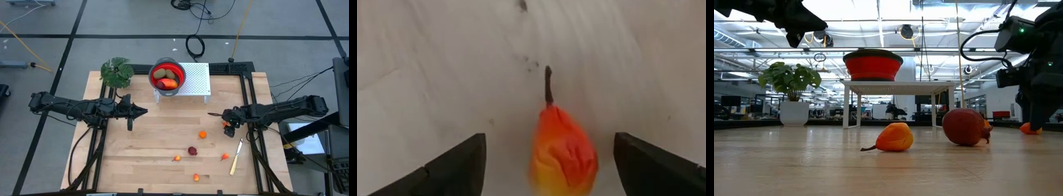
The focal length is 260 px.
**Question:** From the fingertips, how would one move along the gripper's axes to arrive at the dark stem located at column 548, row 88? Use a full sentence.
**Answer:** Seen from the gripper's frame, the fingertips reach the dark stem located at column 548, row 88 by moving 0 cm right, 2 cm up and 1 cm forward.

